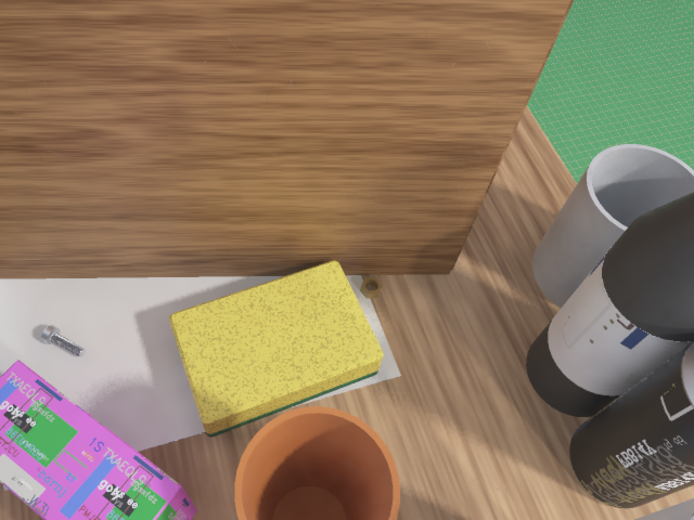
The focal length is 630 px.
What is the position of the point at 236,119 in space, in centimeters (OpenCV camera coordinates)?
(-5.3, -6.8, 30.2)

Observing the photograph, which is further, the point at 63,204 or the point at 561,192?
the point at 561,192

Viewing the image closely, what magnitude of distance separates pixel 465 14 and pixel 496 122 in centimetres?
7.0

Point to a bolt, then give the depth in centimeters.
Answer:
(55, 337), 38.8 centimeters

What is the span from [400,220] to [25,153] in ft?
0.689

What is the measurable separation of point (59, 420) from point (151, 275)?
136 millimetres

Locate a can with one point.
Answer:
(681, 423)

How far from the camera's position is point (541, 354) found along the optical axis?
0.390 meters

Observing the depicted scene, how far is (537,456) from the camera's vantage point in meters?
0.385

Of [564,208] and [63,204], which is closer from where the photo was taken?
[63,204]

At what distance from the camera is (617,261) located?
11.95 inches

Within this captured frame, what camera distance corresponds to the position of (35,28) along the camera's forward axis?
0.820 ft

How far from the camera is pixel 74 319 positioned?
0.404m

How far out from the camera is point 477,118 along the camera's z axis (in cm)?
31.3

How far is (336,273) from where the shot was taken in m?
0.404

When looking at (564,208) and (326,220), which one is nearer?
(326,220)

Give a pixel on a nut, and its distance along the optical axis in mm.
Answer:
(371,282), 433 mm

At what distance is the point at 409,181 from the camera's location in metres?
0.352

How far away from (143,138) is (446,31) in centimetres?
15.2

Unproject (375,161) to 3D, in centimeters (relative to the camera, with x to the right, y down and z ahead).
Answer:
(1.5, -5.2, 33.6)
